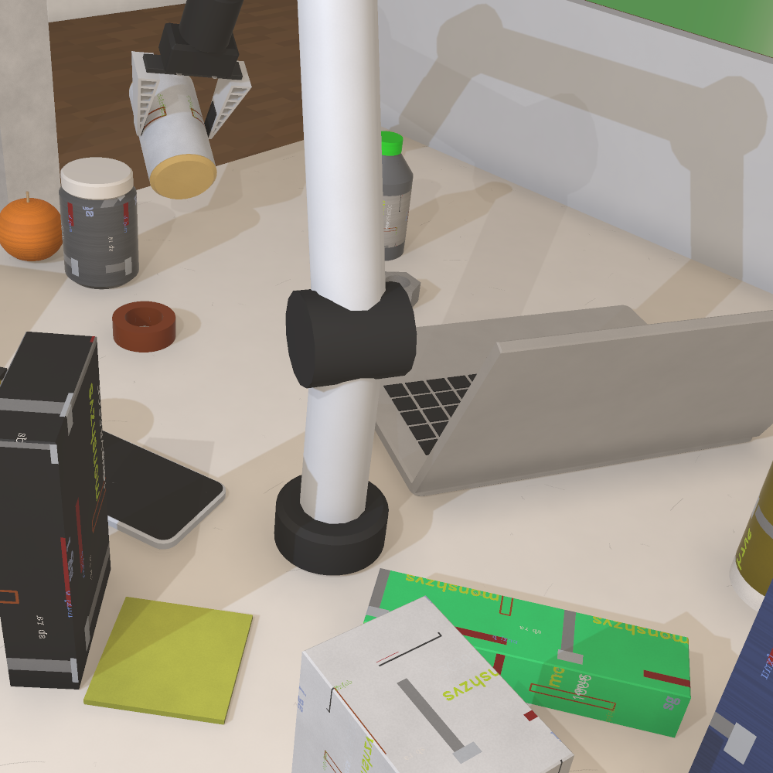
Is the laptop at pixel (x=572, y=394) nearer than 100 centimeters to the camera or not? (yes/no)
Yes
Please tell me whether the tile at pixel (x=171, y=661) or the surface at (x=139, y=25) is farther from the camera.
The surface at (x=139, y=25), by depth.
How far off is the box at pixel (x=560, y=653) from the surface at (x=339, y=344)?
They're about 22.0 centimeters apart.
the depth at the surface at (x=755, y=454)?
I'd estimate 85.7 centimeters.
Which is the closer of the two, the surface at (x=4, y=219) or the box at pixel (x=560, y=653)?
I'd say the box at pixel (x=560, y=653).
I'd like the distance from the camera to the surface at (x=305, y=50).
57.3 centimeters from the camera.
